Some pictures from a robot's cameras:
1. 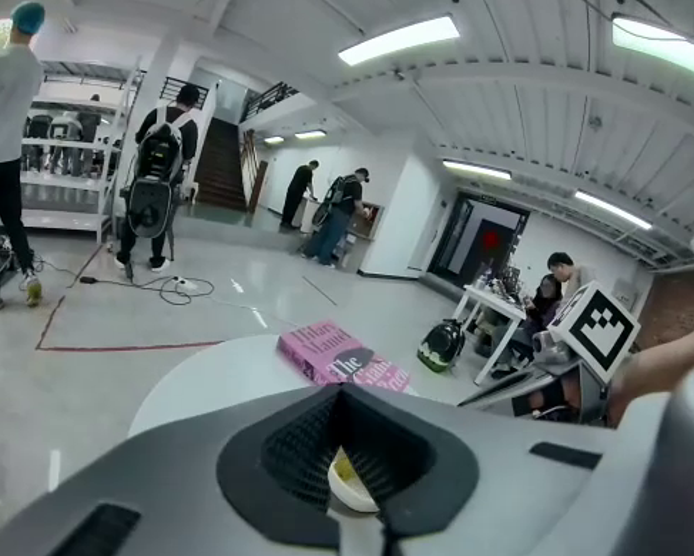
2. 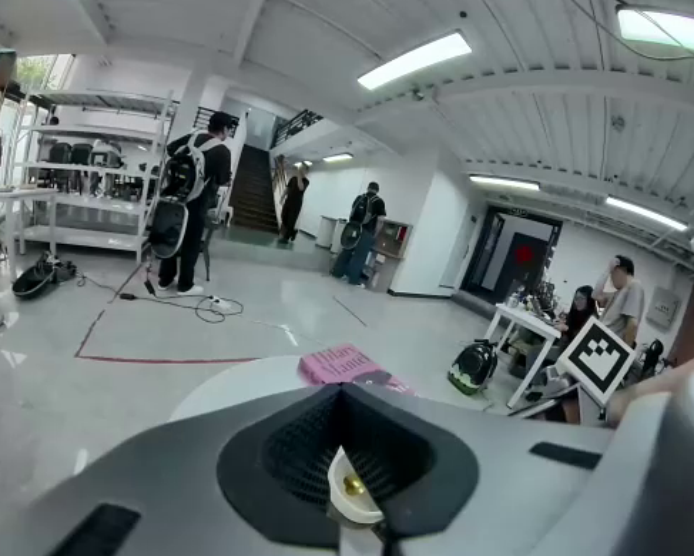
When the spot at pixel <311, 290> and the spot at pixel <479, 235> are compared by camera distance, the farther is the spot at pixel <479, 235>.
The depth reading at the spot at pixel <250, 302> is 2.0 metres.
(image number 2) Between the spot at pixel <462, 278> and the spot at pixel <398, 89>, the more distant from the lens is the spot at pixel <462, 278>.
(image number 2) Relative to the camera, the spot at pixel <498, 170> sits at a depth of 3.1 metres.
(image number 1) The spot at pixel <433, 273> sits 5.6 metres from the camera.
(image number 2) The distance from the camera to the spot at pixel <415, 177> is 3.6 metres.
